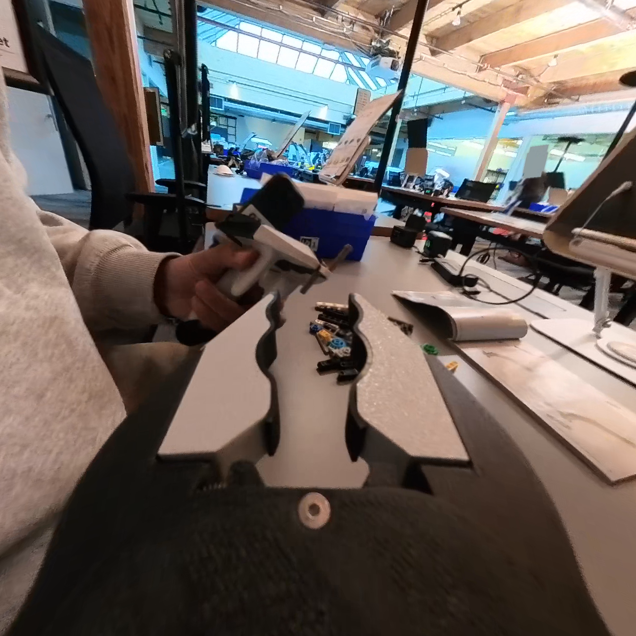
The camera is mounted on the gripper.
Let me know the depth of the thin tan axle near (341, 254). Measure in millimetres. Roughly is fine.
189 mm
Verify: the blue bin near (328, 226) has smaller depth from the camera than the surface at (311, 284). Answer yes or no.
No
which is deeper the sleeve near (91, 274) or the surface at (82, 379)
The sleeve near (91, 274)
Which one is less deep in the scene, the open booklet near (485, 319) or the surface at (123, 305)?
The surface at (123, 305)
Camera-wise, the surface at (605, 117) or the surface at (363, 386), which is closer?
The surface at (363, 386)
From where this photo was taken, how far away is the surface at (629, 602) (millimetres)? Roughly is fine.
154 mm
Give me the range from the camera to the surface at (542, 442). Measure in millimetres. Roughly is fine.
248 mm
